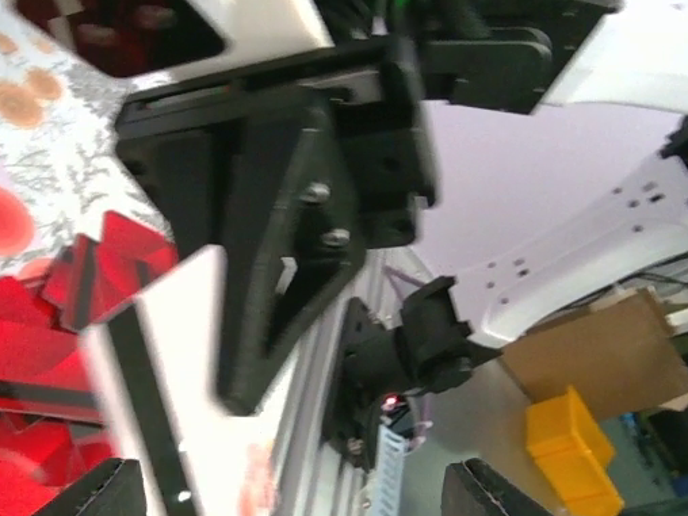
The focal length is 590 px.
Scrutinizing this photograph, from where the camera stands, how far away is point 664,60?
0.912 ft

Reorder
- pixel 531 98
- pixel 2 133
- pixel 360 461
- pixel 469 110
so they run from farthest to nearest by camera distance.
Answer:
1. pixel 469 110
2. pixel 360 461
3. pixel 2 133
4. pixel 531 98

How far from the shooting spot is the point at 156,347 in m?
0.123

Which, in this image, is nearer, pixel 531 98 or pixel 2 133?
pixel 531 98

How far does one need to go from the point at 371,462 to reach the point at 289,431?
0.101 meters

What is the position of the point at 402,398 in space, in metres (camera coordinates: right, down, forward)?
(0.063, 0.155, 0.647)

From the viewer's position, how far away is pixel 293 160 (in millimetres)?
157

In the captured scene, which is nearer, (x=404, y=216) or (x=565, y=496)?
(x=404, y=216)

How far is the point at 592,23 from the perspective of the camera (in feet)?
0.798

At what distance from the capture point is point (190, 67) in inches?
7.08

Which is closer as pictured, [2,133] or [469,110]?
[2,133]

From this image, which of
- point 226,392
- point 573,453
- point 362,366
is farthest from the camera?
point 573,453

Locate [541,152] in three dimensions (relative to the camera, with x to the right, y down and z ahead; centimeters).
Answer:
(24.7, -13.3, 77.6)

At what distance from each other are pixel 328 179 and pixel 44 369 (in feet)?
0.803

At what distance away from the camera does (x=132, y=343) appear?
4.56 inches

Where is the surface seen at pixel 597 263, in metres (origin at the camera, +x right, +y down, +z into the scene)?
(0.185, 0.005, 0.450)

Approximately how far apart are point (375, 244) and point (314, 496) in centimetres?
33.9

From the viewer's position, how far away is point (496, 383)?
3.009 ft

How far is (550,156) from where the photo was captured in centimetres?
77.7

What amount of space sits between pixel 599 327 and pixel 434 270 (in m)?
0.264

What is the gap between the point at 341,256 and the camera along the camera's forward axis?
0.190 metres

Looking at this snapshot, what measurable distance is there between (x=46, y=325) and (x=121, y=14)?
265 millimetres

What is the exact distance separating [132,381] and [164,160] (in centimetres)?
7.9
